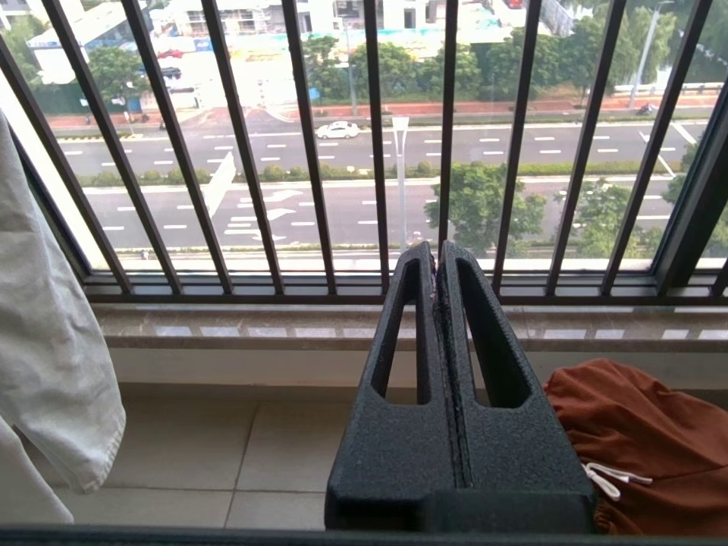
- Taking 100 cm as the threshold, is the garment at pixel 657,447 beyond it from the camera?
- No.
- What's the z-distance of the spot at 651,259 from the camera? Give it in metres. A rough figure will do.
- Around 1.10 m.
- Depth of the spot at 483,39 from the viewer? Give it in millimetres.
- Depth: 784 mm.
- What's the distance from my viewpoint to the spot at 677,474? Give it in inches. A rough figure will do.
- Somewhere near 28 in.
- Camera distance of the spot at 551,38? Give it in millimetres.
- I'd say 774 mm.
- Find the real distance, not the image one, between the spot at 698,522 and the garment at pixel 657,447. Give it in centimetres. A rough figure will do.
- Looks like 11 cm.
